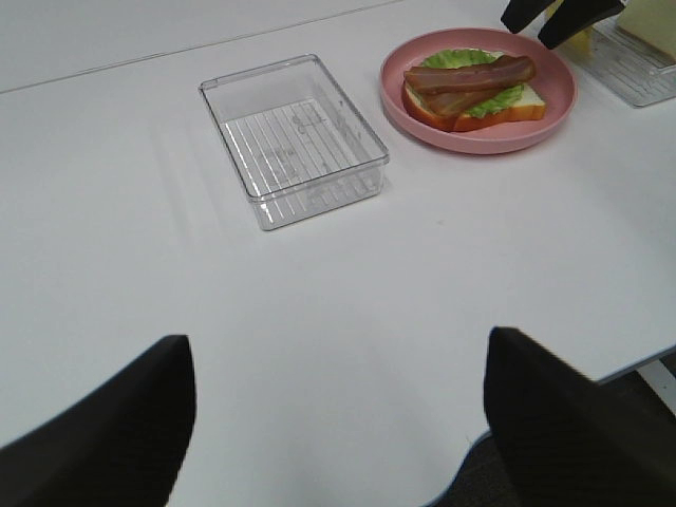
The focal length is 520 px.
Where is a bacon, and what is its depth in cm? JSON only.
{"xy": [508, 71], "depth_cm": 55.5}
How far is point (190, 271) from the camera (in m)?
0.45
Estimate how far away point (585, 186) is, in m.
0.50
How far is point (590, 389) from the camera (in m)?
0.09
